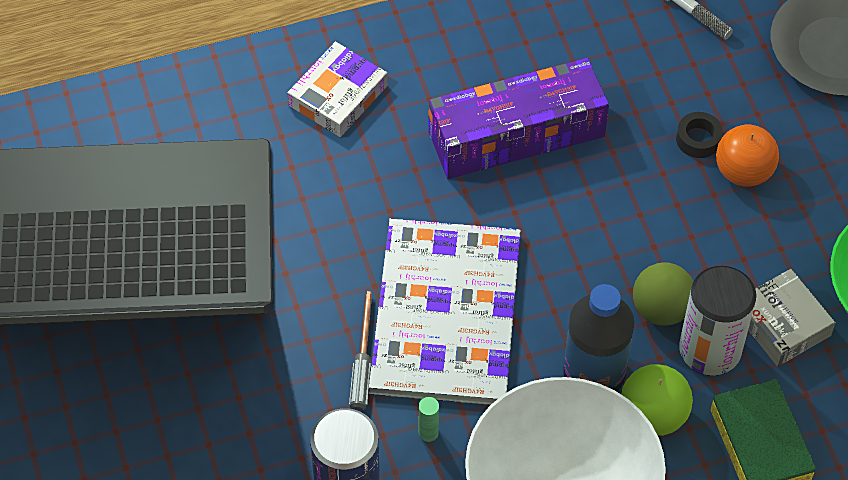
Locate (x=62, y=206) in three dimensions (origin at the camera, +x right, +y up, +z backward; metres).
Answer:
(-0.396, 0.037, -2.349)

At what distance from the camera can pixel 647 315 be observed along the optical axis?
88.67 inches

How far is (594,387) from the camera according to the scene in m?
2.170

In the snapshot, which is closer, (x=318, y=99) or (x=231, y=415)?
(x=231, y=415)

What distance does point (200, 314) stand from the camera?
2.088m

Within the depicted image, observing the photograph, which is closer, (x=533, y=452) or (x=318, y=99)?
(x=533, y=452)

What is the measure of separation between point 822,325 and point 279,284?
0.578 metres

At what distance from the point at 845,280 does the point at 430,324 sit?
447 mm

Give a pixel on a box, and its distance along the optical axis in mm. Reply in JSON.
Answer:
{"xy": [788, 318], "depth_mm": 2255}

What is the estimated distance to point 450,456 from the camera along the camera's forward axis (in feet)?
7.230

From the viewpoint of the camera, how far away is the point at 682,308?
2242mm

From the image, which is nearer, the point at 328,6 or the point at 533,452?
the point at 533,452

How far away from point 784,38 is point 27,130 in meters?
0.870

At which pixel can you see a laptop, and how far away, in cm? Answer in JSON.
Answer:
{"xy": [135, 231], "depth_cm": 233.1}

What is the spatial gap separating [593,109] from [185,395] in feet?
1.788

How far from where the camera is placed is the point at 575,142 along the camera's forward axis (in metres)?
2.403

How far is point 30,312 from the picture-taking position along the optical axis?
221.4 cm

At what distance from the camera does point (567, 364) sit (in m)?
2.220

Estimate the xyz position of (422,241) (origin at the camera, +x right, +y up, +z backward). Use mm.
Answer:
(-2, -2, -2323)
